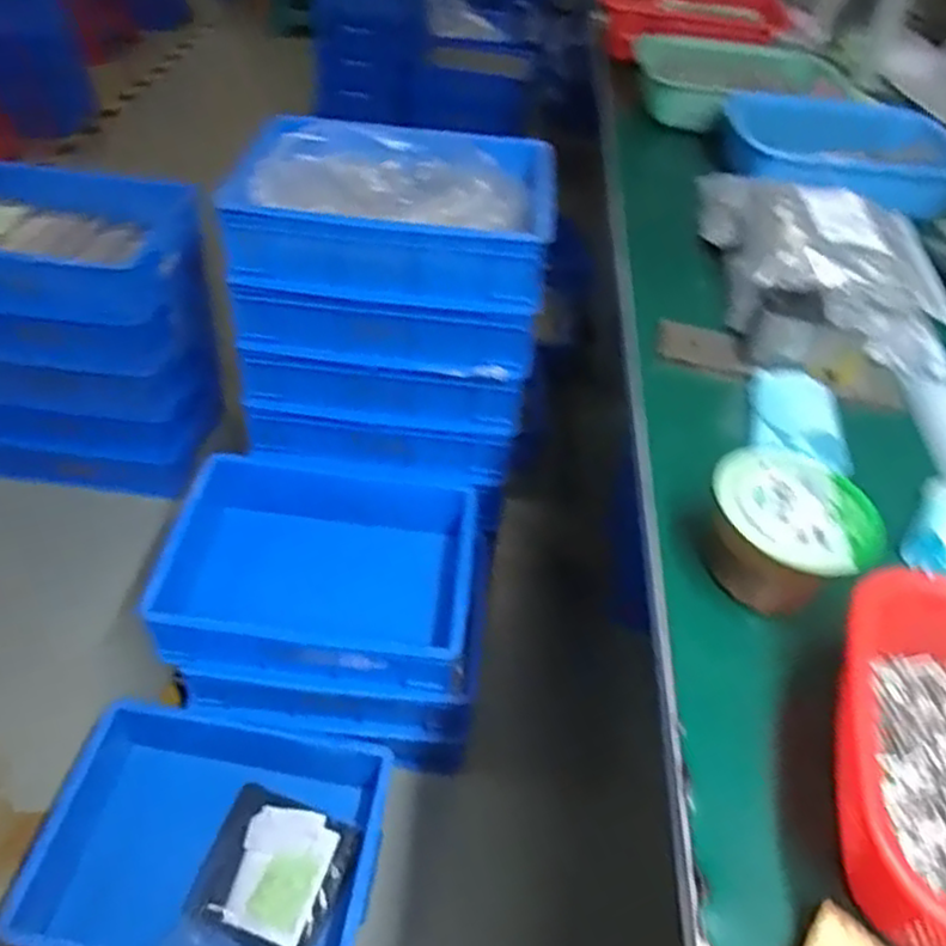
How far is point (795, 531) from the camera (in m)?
0.503
